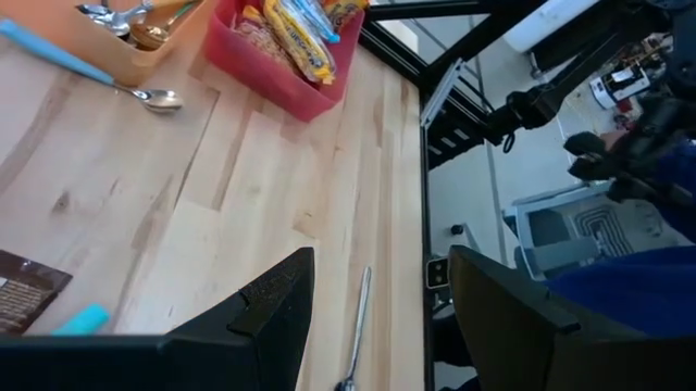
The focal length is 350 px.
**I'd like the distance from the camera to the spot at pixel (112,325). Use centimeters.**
Looks like 28.8 centimeters.

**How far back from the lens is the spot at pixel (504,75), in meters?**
Approximately 3.811 meters.

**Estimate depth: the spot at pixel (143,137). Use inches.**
Roughly 14.2 inches from the viewpoint.

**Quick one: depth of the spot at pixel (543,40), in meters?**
It's about 4.451 meters away.

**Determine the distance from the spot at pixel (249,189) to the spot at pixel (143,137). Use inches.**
4.8 inches

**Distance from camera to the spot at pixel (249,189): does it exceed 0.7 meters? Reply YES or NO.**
NO

